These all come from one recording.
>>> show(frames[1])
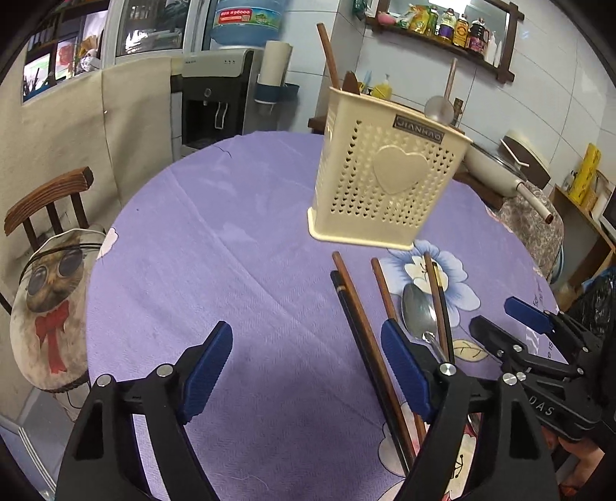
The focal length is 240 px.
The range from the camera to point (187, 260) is 20.3 cm.
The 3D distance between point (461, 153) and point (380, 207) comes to 10.6 cm.
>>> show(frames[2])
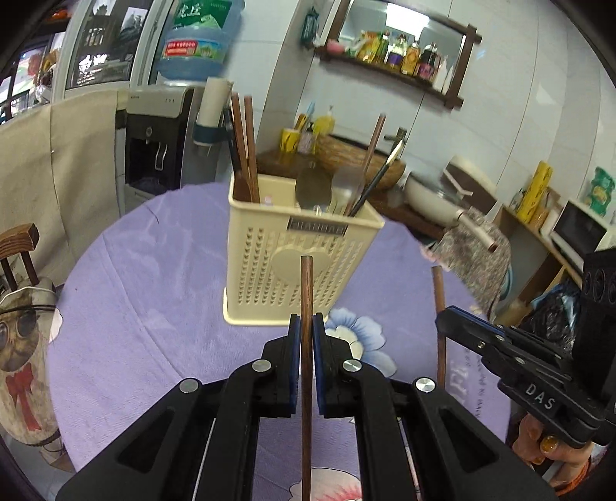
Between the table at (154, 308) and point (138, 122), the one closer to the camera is the table at (154, 308).
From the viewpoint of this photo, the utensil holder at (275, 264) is 21.4 cm away.
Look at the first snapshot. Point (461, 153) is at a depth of 18.0 cm.
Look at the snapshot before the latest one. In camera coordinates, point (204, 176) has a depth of 31.6 cm.
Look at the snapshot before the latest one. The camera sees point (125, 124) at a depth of 54.1 cm.
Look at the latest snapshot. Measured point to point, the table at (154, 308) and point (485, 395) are 48.6 cm apart.
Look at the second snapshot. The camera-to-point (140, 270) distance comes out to 26.9 cm.
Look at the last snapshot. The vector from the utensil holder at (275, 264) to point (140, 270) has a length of 21.0 cm.
